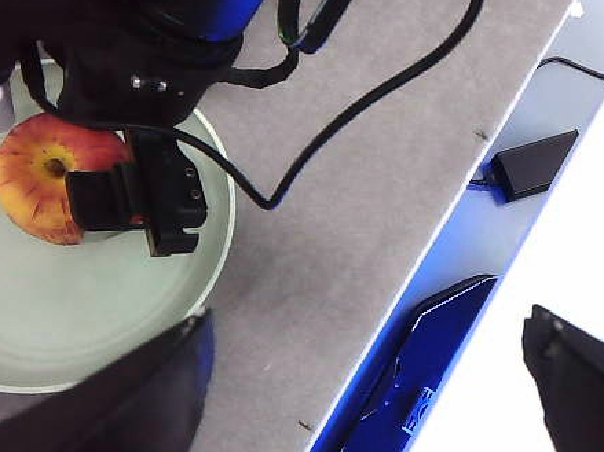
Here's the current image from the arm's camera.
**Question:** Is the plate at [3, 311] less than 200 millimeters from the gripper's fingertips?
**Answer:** No

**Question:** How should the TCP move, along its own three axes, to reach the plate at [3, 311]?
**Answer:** Left: 210 millimeters, down: 113 millimeters, forward: 200 millimeters

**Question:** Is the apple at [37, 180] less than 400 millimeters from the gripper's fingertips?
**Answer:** Yes

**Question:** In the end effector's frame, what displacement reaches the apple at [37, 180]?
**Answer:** Left: 175 millimeters, down: 34 millimeters, forward: 199 millimeters

